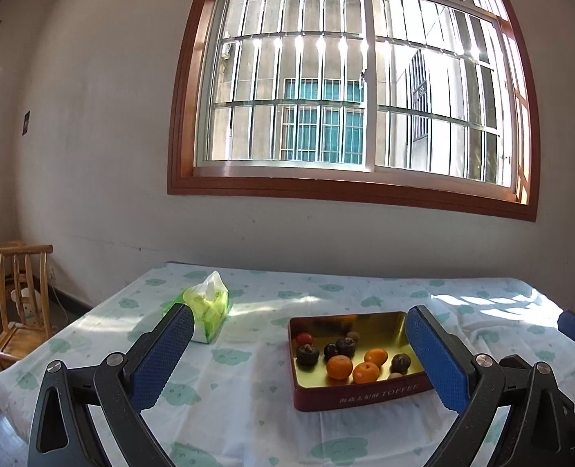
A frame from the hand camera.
* **estimated 3D distance, point (126, 255) to point (381, 85):** 1.402 m
* **greater camera distance (point (468, 96), point (343, 329)):** point (468, 96)
* **closer: point (419, 211) or point (107, 148):** point (419, 211)
* **dist point (211, 370) to point (343, 329):** 0.254 m
* **sensor-to-point (381, 85) distance:** 0.897 m
